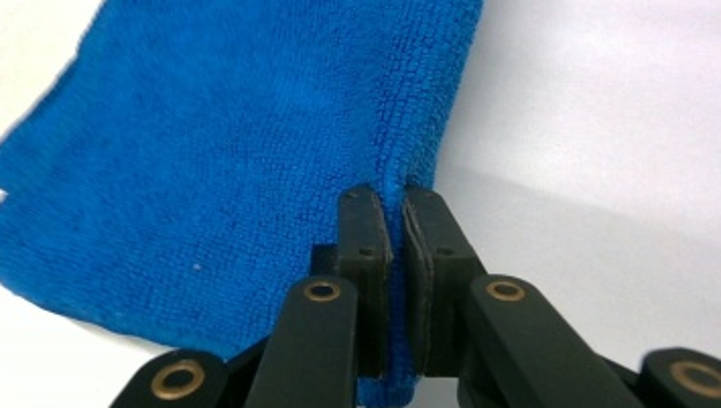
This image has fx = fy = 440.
What is the depth value of the blue cloth located at <252, 118>?
Roughly 13.2 centimetres
How far does the camera sit from the surface at <232, 74>?
Roughly 14.3 centimetres
Tell me how far into the scene the surface at <632, 181> sits, measured from the camera.
Roughly 12.2 centimetres
How far apart, point to point, are the surface at <147, 321> and the blue cloth located at <252, 118>?
Roughly 6.4 centimetres
depth of the surface at <691, 33>
Roughly 13.3 centimetres
What is the distance between the surface at <652, 342> and the surface at <232, 74>, measured point to point?
Roughly 14.0 centimetres
